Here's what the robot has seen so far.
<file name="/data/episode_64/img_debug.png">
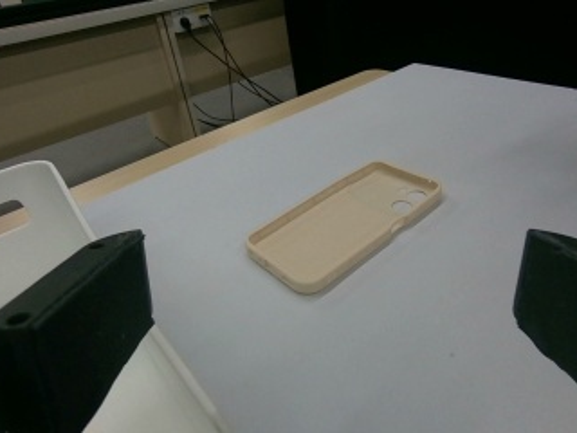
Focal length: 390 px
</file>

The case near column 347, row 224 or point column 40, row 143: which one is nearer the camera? the case near column 347, row 224
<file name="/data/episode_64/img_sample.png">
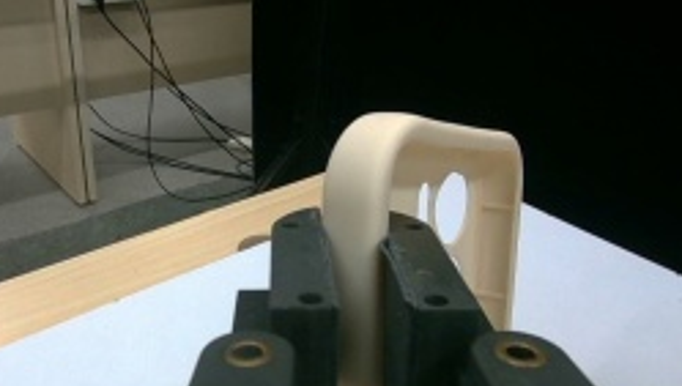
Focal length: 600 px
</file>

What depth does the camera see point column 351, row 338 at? 10.0 centimetres
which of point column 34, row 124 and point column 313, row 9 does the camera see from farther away point column 34, row 124
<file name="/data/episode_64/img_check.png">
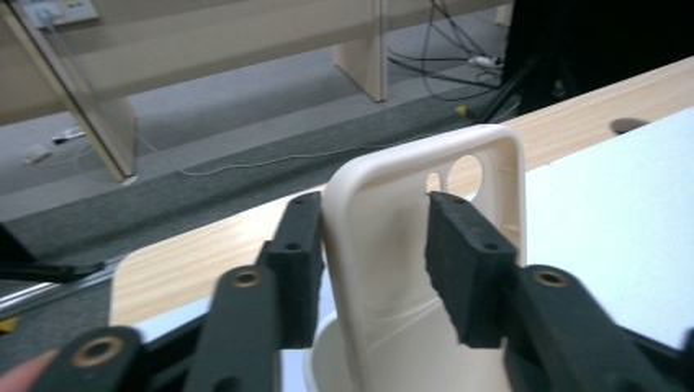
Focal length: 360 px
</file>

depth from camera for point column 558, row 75 129.8 centimetres
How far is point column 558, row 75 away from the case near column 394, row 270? 147.6 centimetres
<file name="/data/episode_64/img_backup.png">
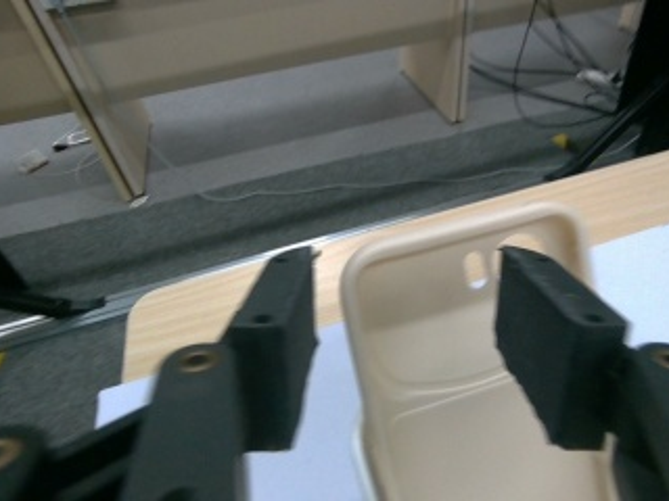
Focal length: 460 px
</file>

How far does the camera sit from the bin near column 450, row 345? 15.0 centimetres
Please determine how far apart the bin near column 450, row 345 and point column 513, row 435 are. 4.0 centimetres
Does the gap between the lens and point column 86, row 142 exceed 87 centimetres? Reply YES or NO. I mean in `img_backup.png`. YES
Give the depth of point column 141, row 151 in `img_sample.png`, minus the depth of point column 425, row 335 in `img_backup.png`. 196.7 centimetres
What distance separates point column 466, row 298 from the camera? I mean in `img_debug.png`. 24.8 centimetres
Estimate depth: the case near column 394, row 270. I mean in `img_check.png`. 12.7 centimetres
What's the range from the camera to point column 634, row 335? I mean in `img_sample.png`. 45.0 centimetres
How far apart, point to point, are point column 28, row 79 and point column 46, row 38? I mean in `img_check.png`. 14.7 centimetres
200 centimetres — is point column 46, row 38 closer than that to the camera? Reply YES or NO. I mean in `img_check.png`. YES
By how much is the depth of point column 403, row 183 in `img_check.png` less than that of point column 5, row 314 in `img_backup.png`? 115.8 centimetres
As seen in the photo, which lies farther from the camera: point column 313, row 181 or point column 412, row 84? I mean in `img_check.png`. point column 412, row 84
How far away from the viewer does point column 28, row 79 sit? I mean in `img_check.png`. 111.3 centimetres
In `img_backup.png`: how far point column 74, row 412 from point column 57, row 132 138.9 centimetres
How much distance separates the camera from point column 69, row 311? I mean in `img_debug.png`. 6.4 centimetres
